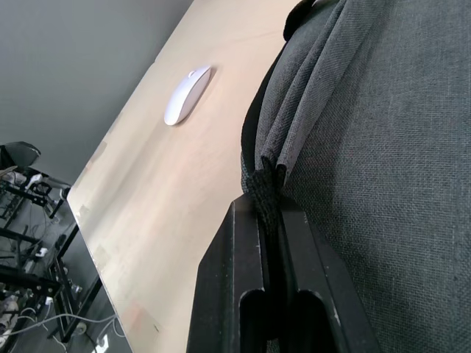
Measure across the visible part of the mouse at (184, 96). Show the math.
Actual span: about 10.4 cm
Opposite edges: (167, 124), (206, 65)
Span in the image = sqrt((206 - 167)^2 + (124 - 65)^2) = 71 px
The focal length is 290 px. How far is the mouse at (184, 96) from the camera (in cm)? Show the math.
Distance from the camera = focal length * actual span / span in the image = 290 * 10.4 / 71 = 42.5 cm
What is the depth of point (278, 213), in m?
0.076
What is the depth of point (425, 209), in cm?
8.5
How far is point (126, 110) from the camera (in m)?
0.653
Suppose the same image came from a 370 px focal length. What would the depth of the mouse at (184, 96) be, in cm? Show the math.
Distance from the camera = focal length * actual span / span in the image = 370 * 10.4 / 71 = 54.2 cm
